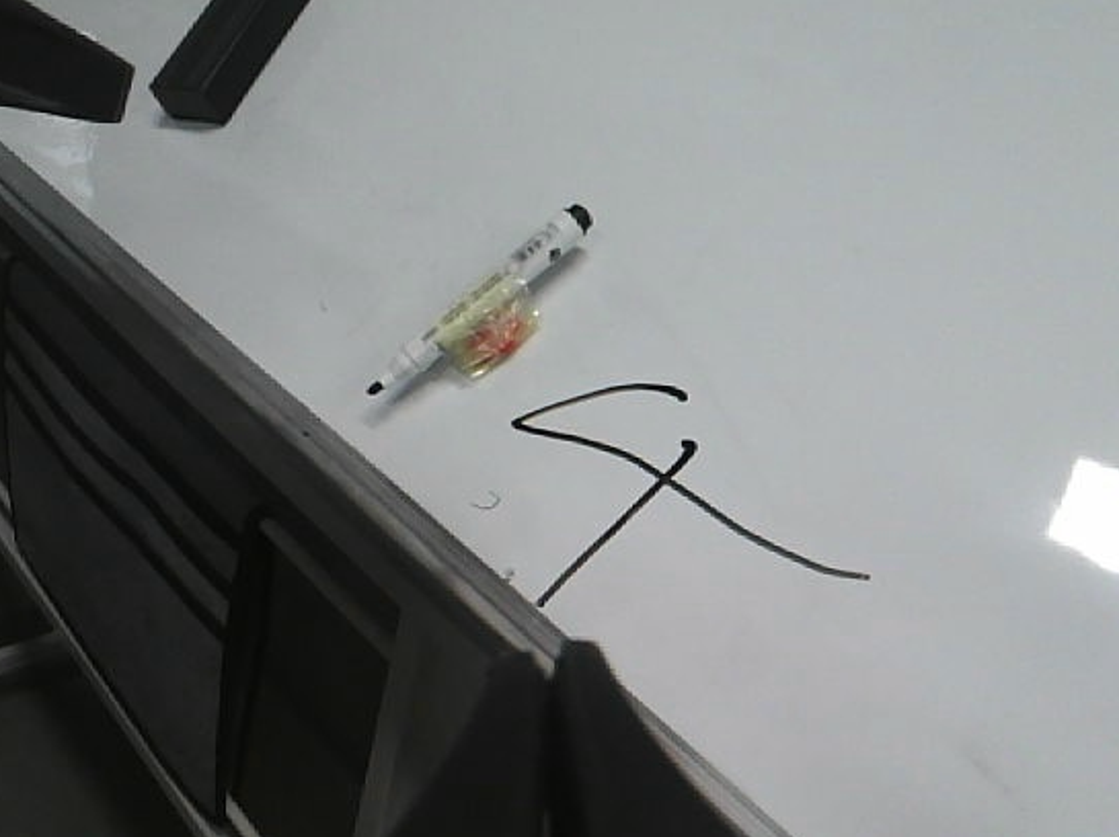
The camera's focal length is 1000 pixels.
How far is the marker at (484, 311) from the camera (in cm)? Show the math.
Physical size ≈ 3.5 cm
Edge pixels: (467, 291), (517, 348)
Size in the image = √((517 − 467)² + (348 − 291)²) = 76 px
Distance = focal length × physical size / size in the image = 1000 × 3.5 / 76 = 46.1 cm
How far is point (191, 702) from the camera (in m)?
0.740
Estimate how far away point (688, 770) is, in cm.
35.0
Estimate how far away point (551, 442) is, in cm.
43.8
